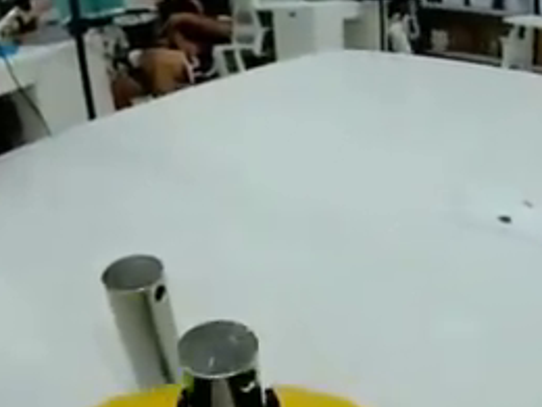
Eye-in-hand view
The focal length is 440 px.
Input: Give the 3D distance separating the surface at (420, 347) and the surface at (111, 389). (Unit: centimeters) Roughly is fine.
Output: 13
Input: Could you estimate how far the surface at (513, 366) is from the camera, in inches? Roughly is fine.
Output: 6
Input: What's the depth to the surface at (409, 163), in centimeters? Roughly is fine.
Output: 35
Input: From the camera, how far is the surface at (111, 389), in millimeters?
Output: 162
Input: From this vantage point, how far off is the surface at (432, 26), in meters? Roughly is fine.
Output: 4.56
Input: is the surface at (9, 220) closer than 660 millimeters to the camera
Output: Yep
